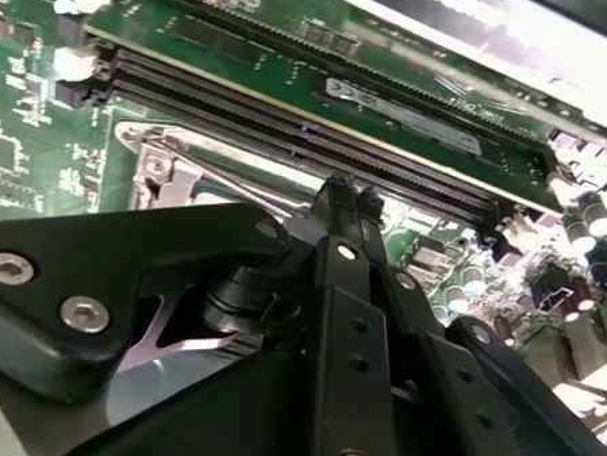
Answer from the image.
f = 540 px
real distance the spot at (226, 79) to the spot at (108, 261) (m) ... 0.065
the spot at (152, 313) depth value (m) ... 0.095
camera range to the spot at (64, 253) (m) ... 0.079
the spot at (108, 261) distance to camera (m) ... 0.082
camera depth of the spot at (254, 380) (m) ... 0.078
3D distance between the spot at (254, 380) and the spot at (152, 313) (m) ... 0.027
